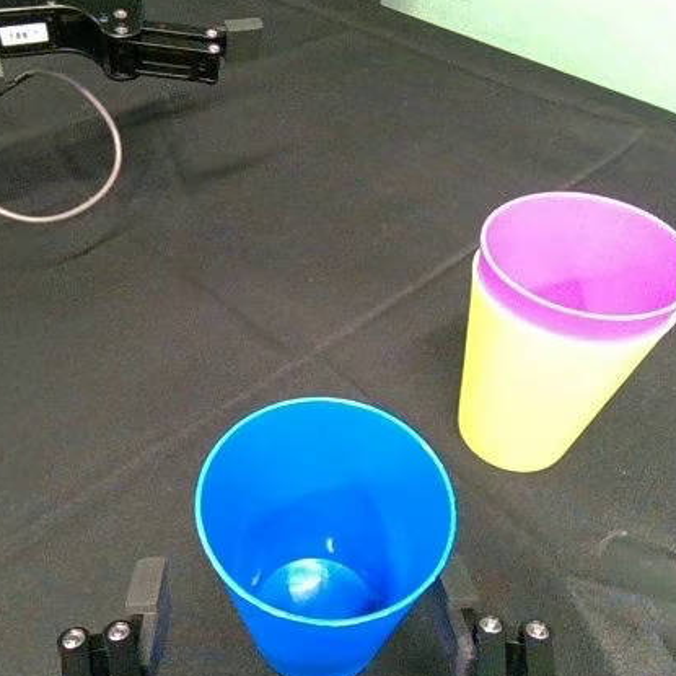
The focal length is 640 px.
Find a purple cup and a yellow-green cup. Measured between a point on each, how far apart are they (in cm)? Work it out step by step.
Purple cup: at (588, 263), depth ≈ 22.8 cm
Yellow-green cup: at (536, 401), depth ≈ 21.5 cm
Offset in the image plane ≈ 5.5 cm
Depth offset = 22.8 − 21.5 = 1.3 cm
Total distance = √(offset in the image plane² + depth offset²) = √(5.5² + 1.3²) = 5.7 cm
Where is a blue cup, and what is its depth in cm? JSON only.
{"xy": [324, 507], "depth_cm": 20.7}
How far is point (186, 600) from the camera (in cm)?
22.6
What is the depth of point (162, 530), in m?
0.244
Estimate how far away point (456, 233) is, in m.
0.360
